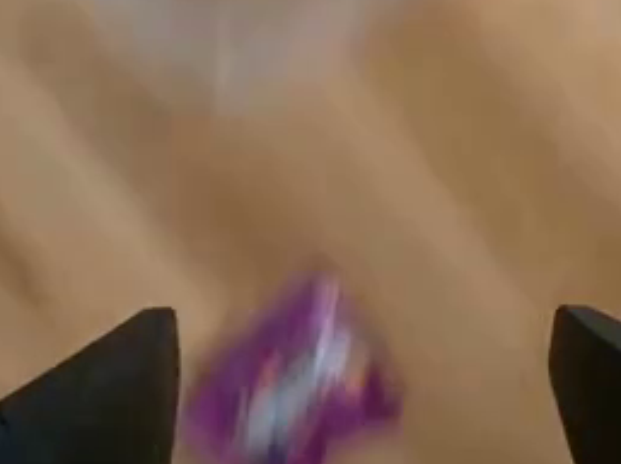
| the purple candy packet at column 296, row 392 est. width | 8.7 centimetres |
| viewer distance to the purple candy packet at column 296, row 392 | 34.2 centimetres |
